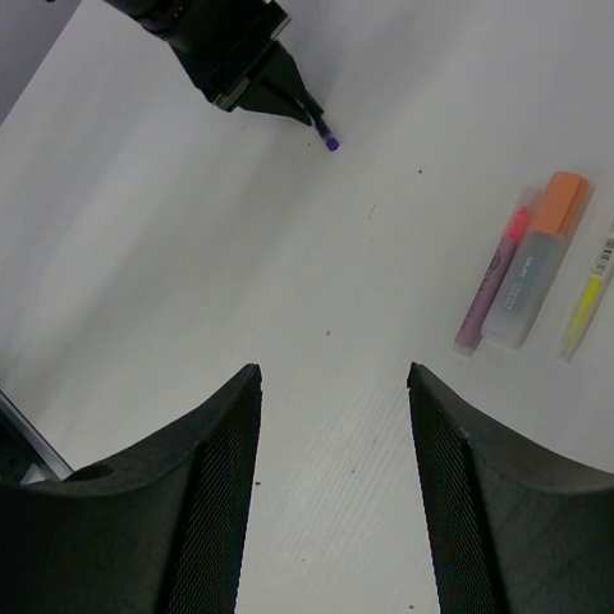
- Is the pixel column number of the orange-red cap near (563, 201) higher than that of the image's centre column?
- Yes.
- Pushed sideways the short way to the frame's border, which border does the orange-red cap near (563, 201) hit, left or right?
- Right.
